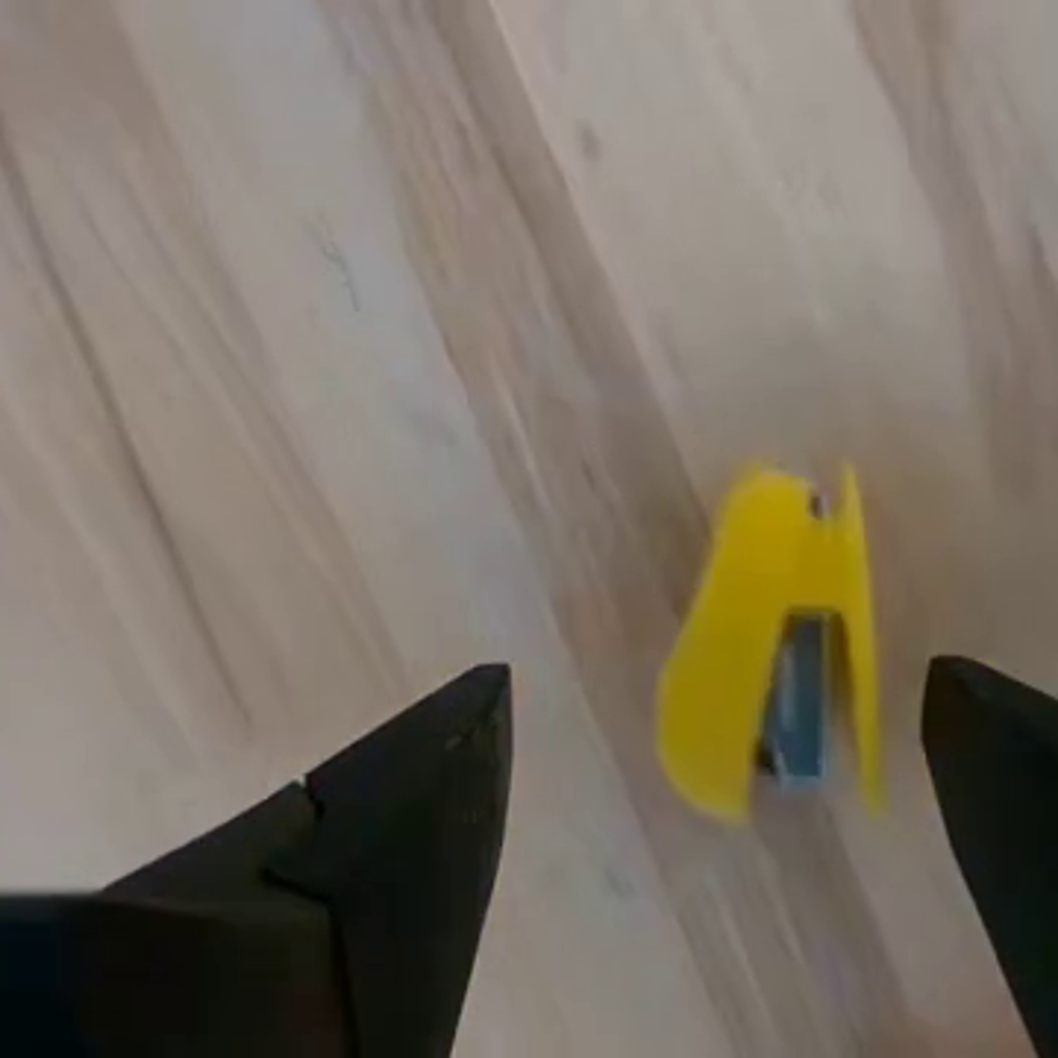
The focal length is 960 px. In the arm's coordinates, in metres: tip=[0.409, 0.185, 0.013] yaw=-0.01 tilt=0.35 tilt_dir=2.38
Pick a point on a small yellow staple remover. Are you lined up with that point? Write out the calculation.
Small yellow staple remover: at (777, 683)
Going straight down, the gripper lands at: (718, 696)
Error right in the image ~ 0.008 m
Error up in the image ~ 0.004 m
Image right, in the arm's axes = (cos(yaw), sin(yaw)) = (cos(-0.01), sin(-0.01)) = (1.000, -0.010)
Image up, in the arm's axes = (-sin(yaw), cos(yaw)) = (0.010, 1.000)
Move = error right * image right + error up * image up = 0.008 * (1.000, -0.010) + 0.004 * (0.010, 1.000) = (0.008, 0.004) m
New position = tip + move = (0.409, 0.185) + (0.008, 0.004) = (0.417, 0.189) m
Length of the move = sqrt(0.008**2 + 0.004**2) = 0.009 m
Lined up (within 0.02 m)? 0.009 < 0.02, so yes
